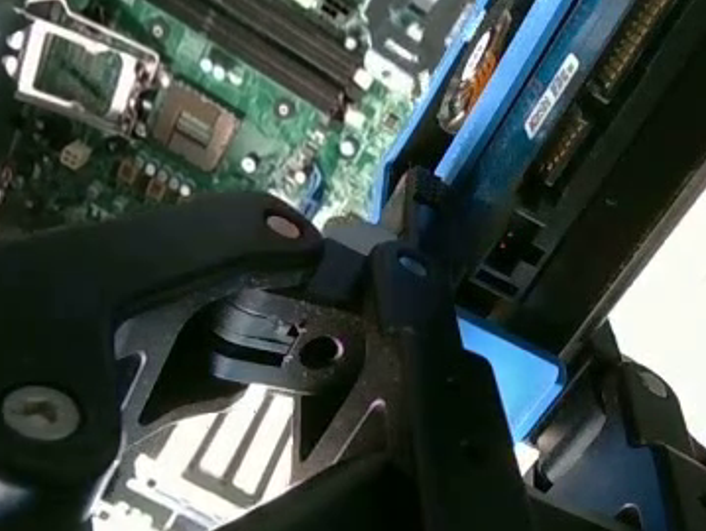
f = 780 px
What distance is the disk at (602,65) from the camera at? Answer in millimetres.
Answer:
119 millimetres
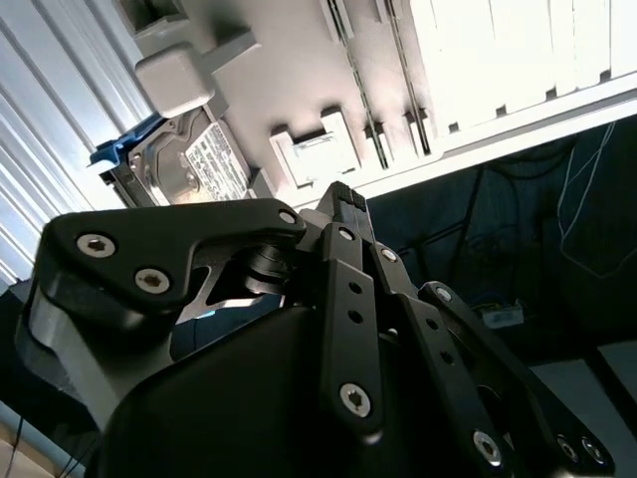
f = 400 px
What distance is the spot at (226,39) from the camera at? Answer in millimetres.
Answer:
305 millimetres
